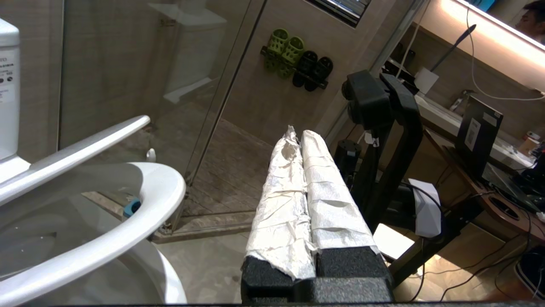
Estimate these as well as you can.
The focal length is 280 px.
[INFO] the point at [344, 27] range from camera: 56.3 inches
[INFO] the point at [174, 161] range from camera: 38.4 inches
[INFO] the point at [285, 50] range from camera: 60.2 inches
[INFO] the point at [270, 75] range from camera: 64.8 inches
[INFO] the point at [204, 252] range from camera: 45.0 inches
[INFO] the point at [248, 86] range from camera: 67.7 inches
